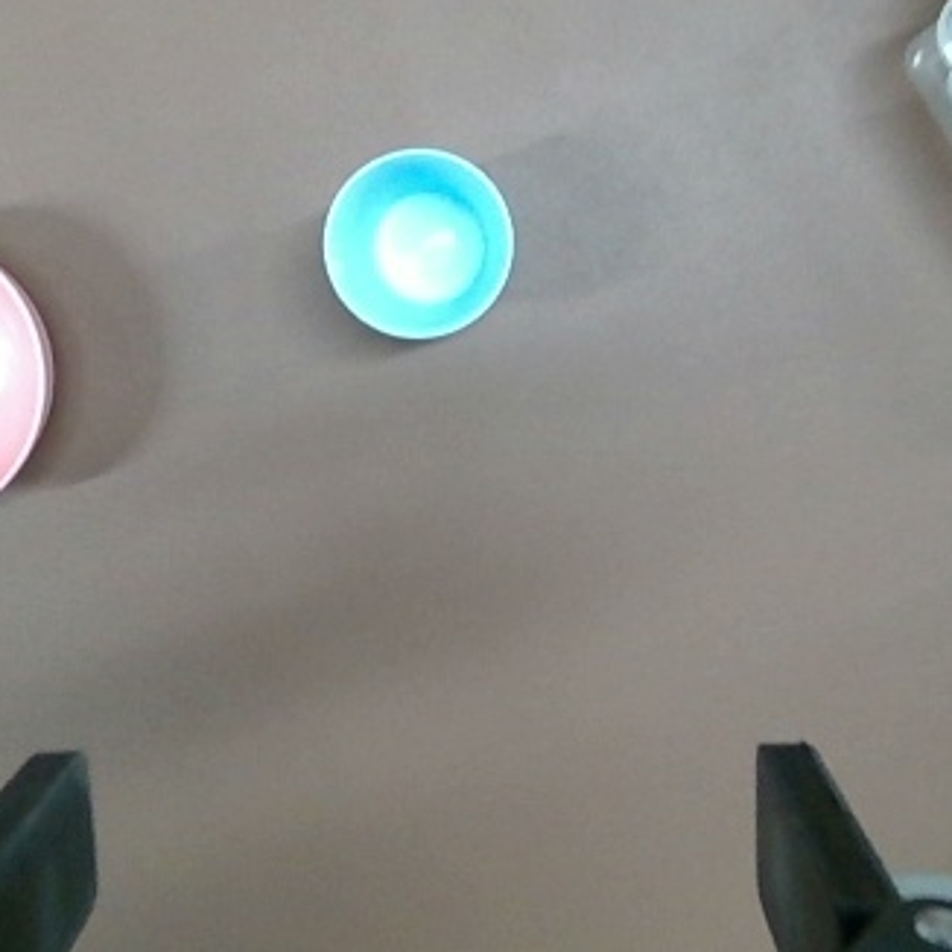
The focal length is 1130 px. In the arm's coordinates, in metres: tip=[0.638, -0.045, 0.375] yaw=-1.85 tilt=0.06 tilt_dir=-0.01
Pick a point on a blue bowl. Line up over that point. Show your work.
Blue bowl: at (421, 240)
Going straight down, the gripper lands at: (487, 428)
Offset right in the image ≈ -0.029 m
Offset up in the image ≈ 0.090 m
Image right, in the arm's axes = (cos(yaw), sin(yaw)) = (cos(-1.85), sin(-1.85)) = (-0.276, -0.961)
Image up, in the arm's axes = (-sin(yaw), cos(yaw)) = (0.961, -0.276)
Move = offset right × image right + offset up × image up = -0.029 × (-0.276, -0.961) + 0.090 × (0.961, -0.276) = (0.094, 0.003) m
Goal = tip + move = (0.638, -0.045) + (0.094, 0.003) = (0.732, -0.042) m
Length of the move = √(0.094² + 0.003²) = 0.094 m
Lined up already (within 0.02 m)? 0.094 ≥ 0.02, so no
